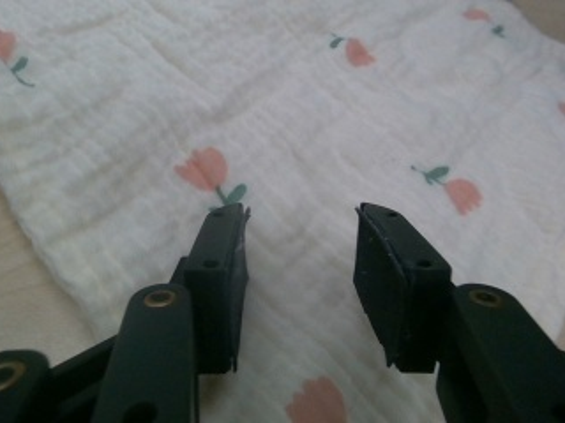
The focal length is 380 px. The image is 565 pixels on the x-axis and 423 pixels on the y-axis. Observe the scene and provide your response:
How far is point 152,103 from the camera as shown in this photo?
5.34 inches

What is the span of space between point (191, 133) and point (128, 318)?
84 mm

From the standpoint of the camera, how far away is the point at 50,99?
0.412 ft

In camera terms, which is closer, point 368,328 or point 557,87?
point 368,328

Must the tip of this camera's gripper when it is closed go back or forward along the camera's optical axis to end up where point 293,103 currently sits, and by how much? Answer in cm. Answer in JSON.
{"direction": "forward", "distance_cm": 4.0}

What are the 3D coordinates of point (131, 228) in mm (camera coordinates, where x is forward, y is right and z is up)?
(111, -44, -5)

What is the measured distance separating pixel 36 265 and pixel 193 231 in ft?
0.14

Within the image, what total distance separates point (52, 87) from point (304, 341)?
11.9cm

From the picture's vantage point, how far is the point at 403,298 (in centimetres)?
7.1

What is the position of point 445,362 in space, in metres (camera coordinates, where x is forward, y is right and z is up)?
(0.070, 0.029, -0.027)

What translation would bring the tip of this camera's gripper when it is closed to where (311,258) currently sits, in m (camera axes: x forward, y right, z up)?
(0.006, 0.005, -0.007)

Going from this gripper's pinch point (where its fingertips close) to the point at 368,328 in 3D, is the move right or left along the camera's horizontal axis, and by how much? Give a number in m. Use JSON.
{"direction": "right", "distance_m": 0.020}

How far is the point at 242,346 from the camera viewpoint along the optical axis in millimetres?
103

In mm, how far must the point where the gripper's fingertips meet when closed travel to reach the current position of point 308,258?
10

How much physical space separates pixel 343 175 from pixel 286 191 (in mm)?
23

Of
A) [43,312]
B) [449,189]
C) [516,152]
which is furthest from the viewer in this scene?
[516,152]

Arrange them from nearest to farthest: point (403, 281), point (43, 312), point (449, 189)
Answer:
point (403, 281) → point (43, 312) → point (449, 189)

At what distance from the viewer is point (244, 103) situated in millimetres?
147

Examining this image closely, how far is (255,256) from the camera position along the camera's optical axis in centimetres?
11.6

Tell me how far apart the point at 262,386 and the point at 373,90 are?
0.13 m

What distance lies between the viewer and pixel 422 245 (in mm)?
79

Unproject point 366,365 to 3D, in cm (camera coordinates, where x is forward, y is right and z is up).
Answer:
(10.6, 2.3, -4.3)

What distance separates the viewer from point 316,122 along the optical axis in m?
0.15

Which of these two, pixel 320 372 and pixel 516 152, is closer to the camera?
pixel 320 372

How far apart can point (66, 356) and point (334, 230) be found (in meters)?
0.08

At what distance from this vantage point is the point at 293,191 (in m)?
0.13
